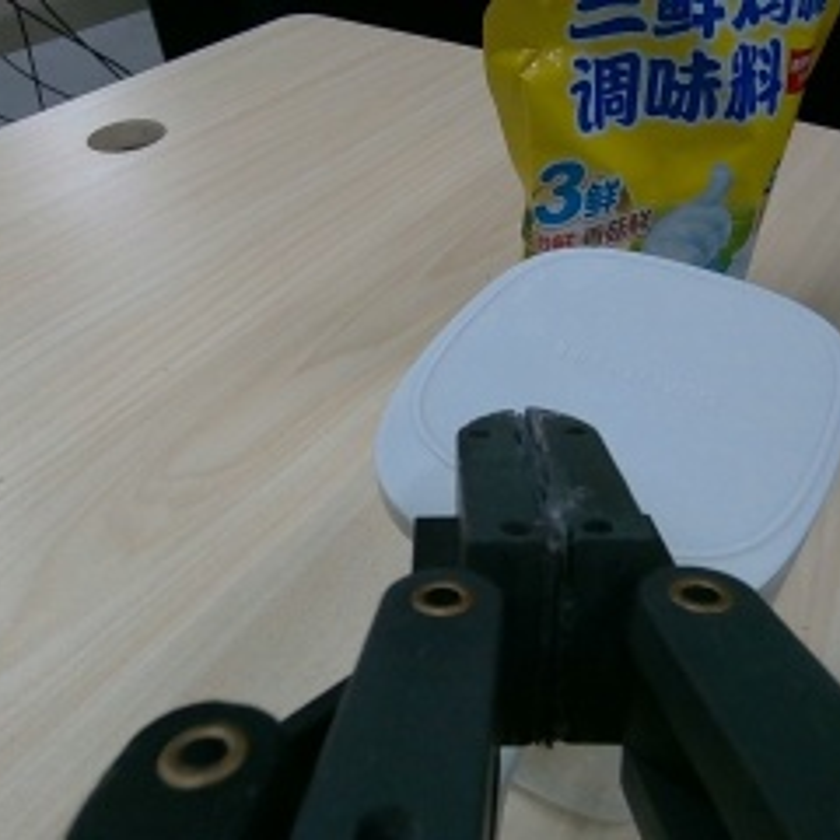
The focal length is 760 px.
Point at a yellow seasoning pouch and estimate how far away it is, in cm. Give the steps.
Location: (656, 120)
Opposite edges: (505, 138), (789, 138)
Apparent size = 789 - 505 = 284 px
Actual size ≈ 9.0 cm
Distance = focal length × actual size / apparent size = 760 × 9.0 / 284 = 24.1 cm
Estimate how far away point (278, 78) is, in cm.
52.5
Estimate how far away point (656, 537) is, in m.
0.080
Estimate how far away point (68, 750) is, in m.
0.203
